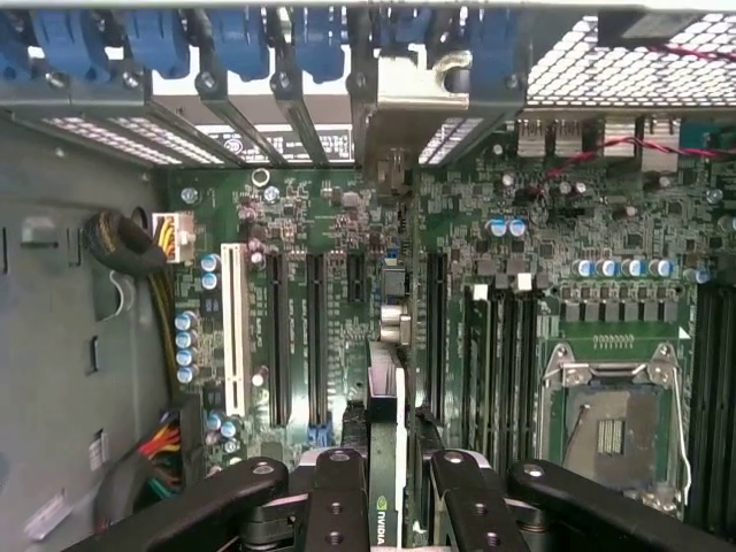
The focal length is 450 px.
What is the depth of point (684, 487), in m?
0.24
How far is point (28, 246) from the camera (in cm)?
14.3
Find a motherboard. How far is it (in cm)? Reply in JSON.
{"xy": [533, 278], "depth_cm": 22.1}
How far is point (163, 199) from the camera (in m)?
0.23
